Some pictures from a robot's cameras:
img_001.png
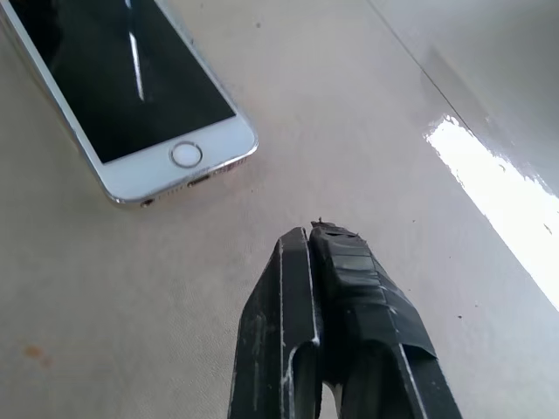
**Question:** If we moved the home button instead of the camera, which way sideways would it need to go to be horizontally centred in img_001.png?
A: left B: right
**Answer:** B

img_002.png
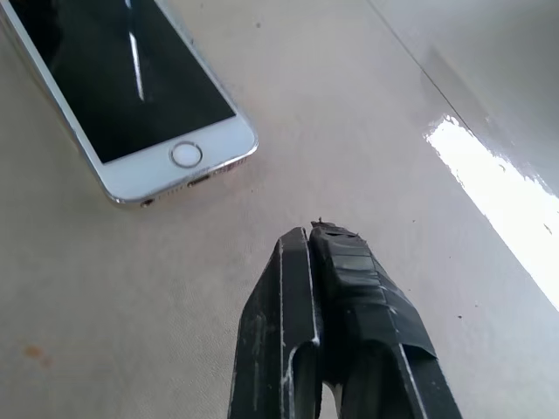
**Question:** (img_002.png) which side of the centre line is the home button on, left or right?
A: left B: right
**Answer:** A

